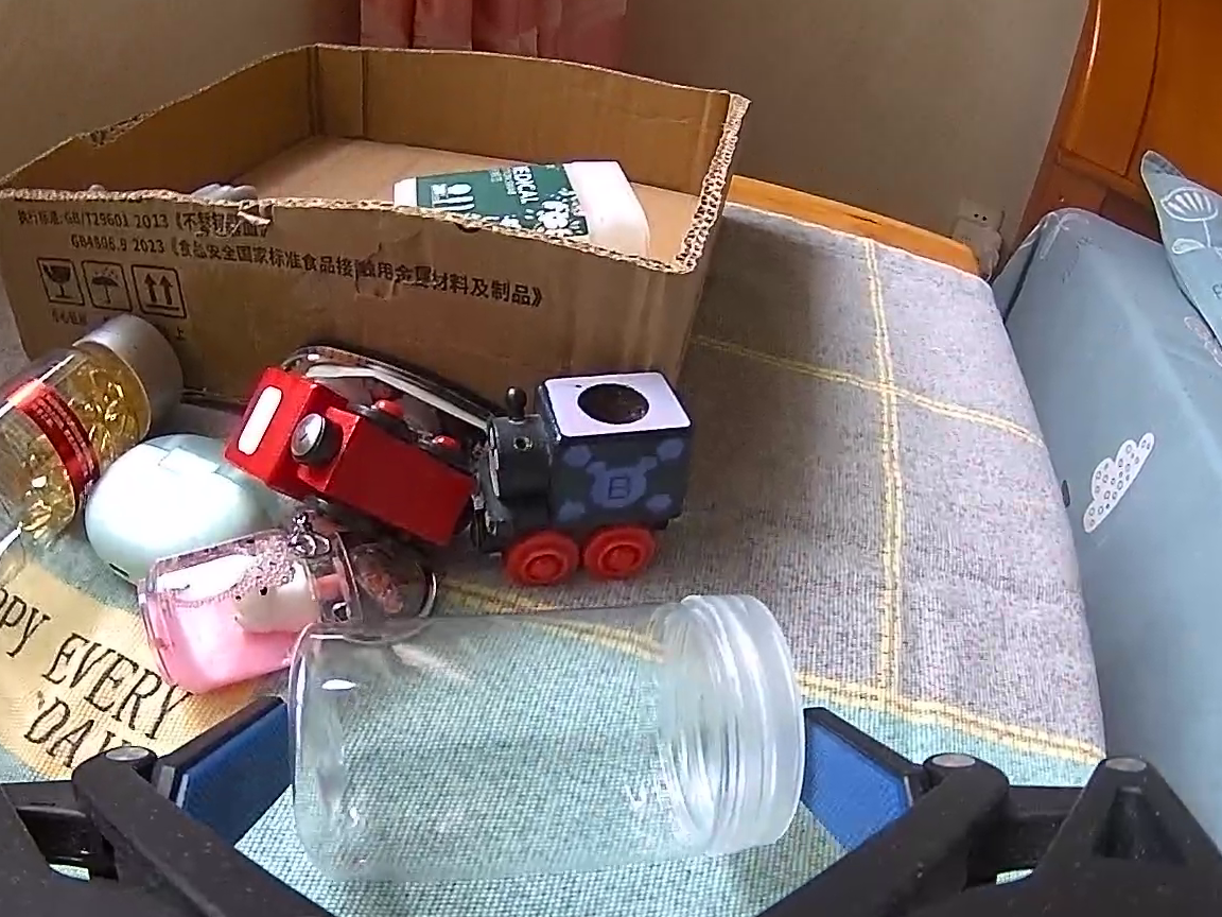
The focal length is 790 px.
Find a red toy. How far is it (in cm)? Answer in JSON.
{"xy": [303, 438], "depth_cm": 17.2}
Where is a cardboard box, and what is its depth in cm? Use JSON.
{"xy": [97, 227], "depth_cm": 21.1}
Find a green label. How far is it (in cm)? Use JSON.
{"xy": [527, 194], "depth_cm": 25.1}
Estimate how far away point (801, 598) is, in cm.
21.4
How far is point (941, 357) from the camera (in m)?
0.320
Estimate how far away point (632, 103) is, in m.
0.369
